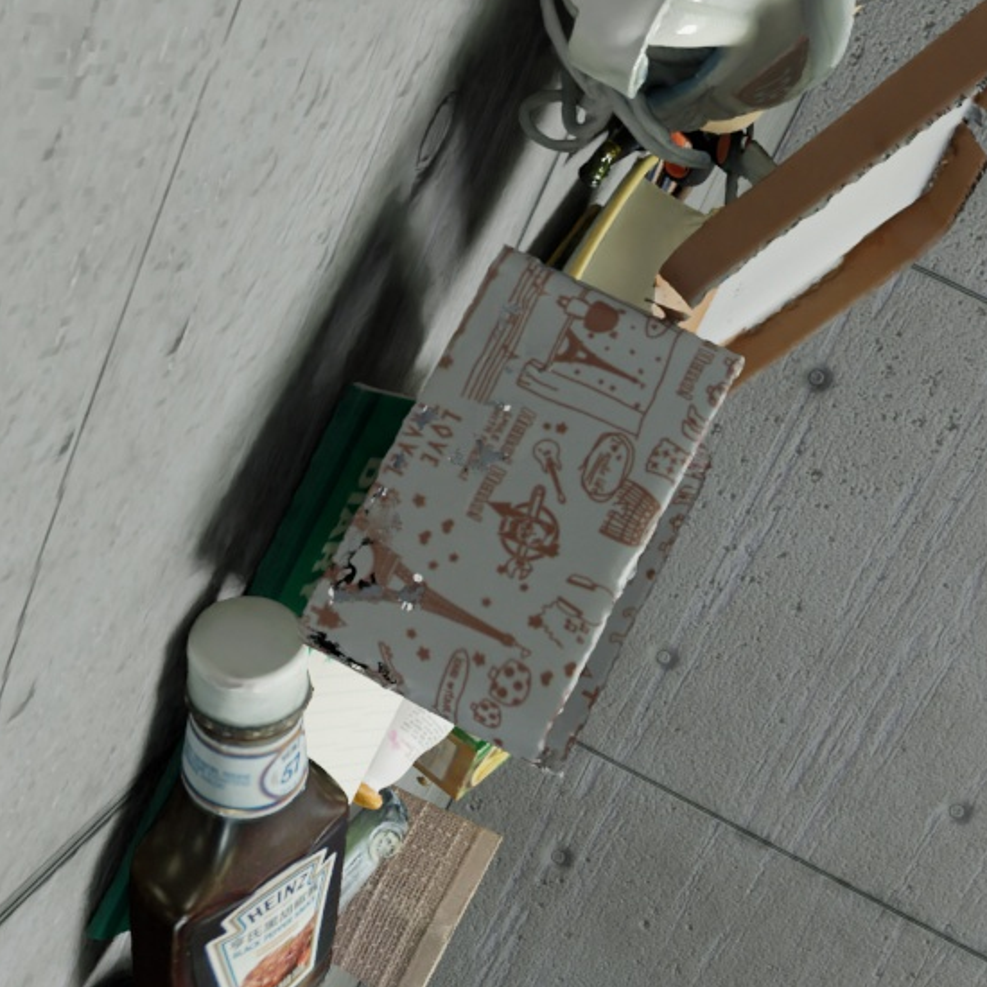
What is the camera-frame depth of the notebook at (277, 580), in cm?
60.1
